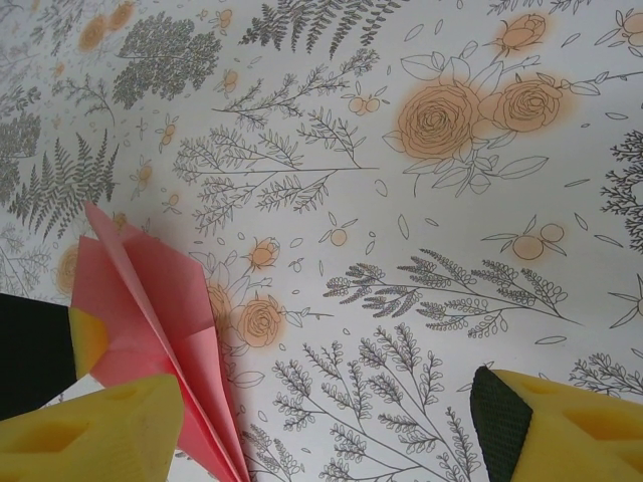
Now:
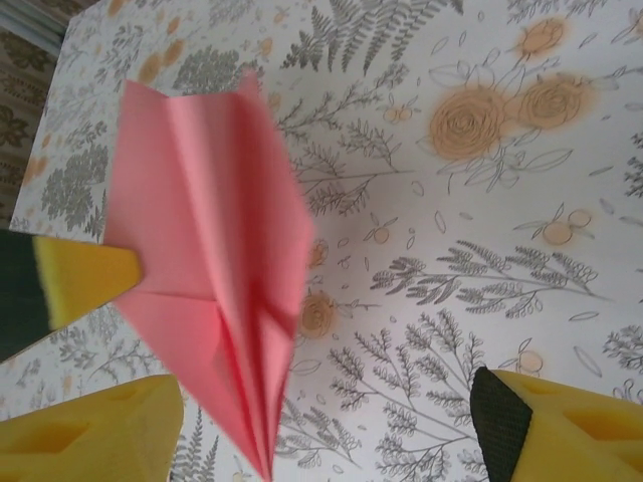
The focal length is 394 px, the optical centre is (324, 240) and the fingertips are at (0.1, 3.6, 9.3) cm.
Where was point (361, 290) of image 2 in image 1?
[313, 297]
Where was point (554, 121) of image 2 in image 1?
[530, 124]
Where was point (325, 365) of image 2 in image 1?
[269, 379]
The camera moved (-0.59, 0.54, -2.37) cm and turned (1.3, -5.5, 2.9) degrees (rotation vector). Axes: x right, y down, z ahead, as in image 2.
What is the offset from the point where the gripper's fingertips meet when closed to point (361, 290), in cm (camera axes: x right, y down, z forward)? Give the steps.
Same point in image 1: (313, 297)
Lens distortion: small
Corrected for the turn = (313, 297) rotated by (-1.3, 5.5, -2.9) degrees = (354, 306)
Disparity in y = 306 - 290 = 16 px
Pixels from centre = 306 - 240 = 66 px
Depth = (focal length * move down - pixels from centre * move ahead) / disparity = (394 * 0.54 - 66 * (-2.37)) / 16 = (212.76 - (-156.42)) / 16 = 369.18 / 16 = 23.1 cm
Right of the camera = (x - centre x) * depth / focal length = (361 - 324) * 23.1 / 394 = 2.2 cm
Down from the camera = (y - centre y) * depth / focal length = (290 - 240) * 23.1 / 394 = 2.9 cm
Offset = (right, down, depth) - fingertips = (2.2, 2.9, 23.1) - (0.1, 3.6, 9.3) = (2.1, -0.7, 13.8) cm
Is that point where the fingertips would close? no
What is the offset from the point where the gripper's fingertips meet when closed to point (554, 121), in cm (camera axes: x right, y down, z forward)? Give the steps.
Same point in image 1: (530, 124)
Lens distortion: small
Corrected for the turn = (530, 124) rotated by (-1.3, 5.5, -2.9) degrees = (573, 116)
Disparity in x = 573 - 554 = 19 px
Pixels from centre = 573 - 324 = 249 px
Depth = (focal length * move right - pixels from centre * move ahead) / disparity = (394 * (-0.59) - 249 * (-2.37)) / 19 = (-232.46 - (-590.13)) / 19 = 357.67 / 19 = 18.8 cm
Right of the camera ≈ 11.1 cm
Down from the camera ≈ -5.8 cm
Offset = (right, down, depth) - fingertips = (11.1, -5.8, 18.8) - (0.1, 3.6, 9.3) = (11.0, -9.4, 9.5) cm
Is that point where the fingertips would close? no
